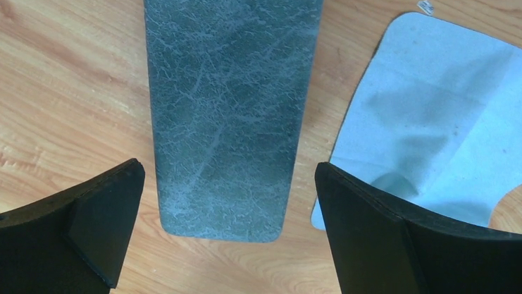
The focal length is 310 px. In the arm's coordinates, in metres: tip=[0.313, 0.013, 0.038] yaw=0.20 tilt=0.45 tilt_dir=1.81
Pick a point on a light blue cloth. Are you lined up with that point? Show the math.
Light blue cloth: at (429, 142)
Where the gripper would land: (227, 165)
Offset right in the image ~ 0.111 m
Offset up in the image ~ 0.003 m
Image right, in the arm's axes = (cos(yaw), sin(yaw)) = (cos(0.20), sin(0.20)) = (0.980, 0.199)
Image up, in the arm's axes = (-sin(yaw), cos(yaw)) = (-0.199, 0.980)
Move = offset right * image right + offset up * image up = 0.111 * (0.980, 0.199) + 0.003 * (-0.199, 0.980) = (0.108, 0.025) m
New position = tip + move = (0.313, 0.013) + (0.108, 0.025) = (0.421, 0.038) m
Distance to move = sqrt(0.108**2 + 0.025**2) = 0.111 m
Lined up (within 0.02 m)? 0.111 >= 0.02, so no
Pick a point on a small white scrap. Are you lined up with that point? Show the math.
Small white scrap: at (425, 5)
Where the gripper would land: (227, 165)
Offset right in the image ~ 0.089 m
Offset up in the image ~ 0.074 m
Image right, in the arm's axes = (cos(yaw), sin(yaw)) = (cos(0.20), sin(0.20)) = (0.980, 0.199)
Image up, in the arm's axes = (-sin(yaw), cos(yaw)) = (-0.199, 0.980)
Move = offset right * image right + offset up * image up = 0.089 * (0.980, 0.199) + 0.074 * (-0.199, 0.980) = (0.072, 0.090) m
New position = tip + move = (0.313, 0.013) + (0.072, 0.090) = (0.385, 0.103) m
Distance to move = sqrt(0.072**2 + 0.090**2) = 0.115 m
Lined up (within 0.02 m)? 0.115 >= 0.02, so no
